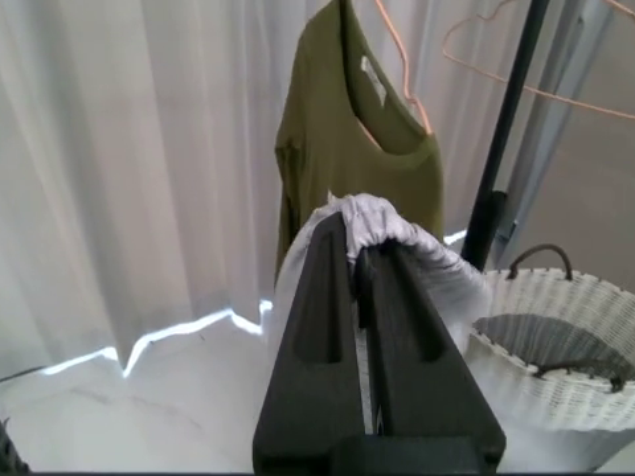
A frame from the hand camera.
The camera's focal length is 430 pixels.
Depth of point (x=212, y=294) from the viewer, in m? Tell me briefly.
The camera is separated from point (x=212, y=294) by 1.398 meters.
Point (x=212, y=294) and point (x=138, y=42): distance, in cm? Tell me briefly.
The direct distance between point (x=212, y=294) and point (x=138, y=42) works out to 77.0 centimeters.
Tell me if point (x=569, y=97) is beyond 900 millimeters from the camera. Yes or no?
yes
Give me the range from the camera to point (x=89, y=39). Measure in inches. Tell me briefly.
Point (x=89, y=39) is at a depth of 34.9 inches.
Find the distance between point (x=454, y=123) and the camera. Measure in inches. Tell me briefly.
The distance between the lens and point (x=454, y=123) is 60.7 inches.
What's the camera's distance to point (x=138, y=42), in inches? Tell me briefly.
In camera coordinates, point (x=138, y=42) has a depth of 36.8 inches.
